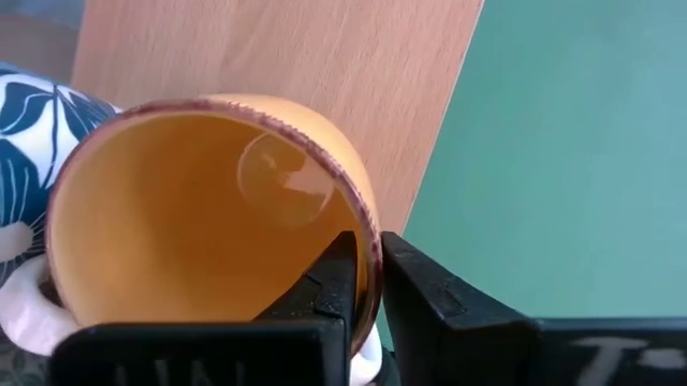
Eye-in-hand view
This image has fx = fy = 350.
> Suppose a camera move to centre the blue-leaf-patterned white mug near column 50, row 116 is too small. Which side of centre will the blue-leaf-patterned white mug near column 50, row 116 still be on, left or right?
Left
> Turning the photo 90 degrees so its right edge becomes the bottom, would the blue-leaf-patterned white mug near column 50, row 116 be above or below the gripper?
Above
